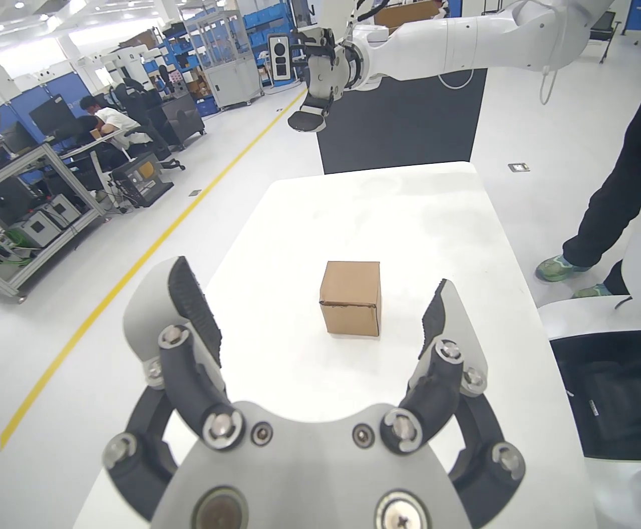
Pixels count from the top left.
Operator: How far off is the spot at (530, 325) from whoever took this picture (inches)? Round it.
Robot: 13 in from the camera.
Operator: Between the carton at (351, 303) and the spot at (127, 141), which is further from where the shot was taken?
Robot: The spot at (127, 141), by depth.
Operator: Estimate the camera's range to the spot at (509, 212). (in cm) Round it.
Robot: Depth: 140 cm.
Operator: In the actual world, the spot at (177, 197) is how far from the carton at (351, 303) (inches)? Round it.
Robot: Looks like 114 in.
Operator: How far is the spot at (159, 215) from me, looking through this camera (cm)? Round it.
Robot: That's 241 cm.
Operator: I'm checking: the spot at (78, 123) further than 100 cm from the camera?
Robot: yes
